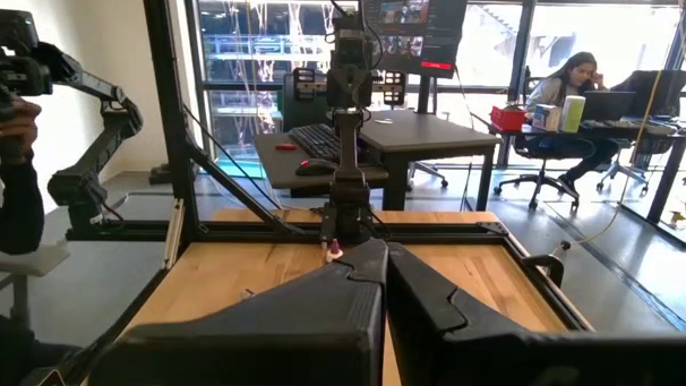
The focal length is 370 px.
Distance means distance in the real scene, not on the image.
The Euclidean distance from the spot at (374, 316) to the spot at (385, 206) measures 111cm.
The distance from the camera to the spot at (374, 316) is 6cm.
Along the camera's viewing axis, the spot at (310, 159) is 120cm out.
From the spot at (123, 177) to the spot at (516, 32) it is 388cm.
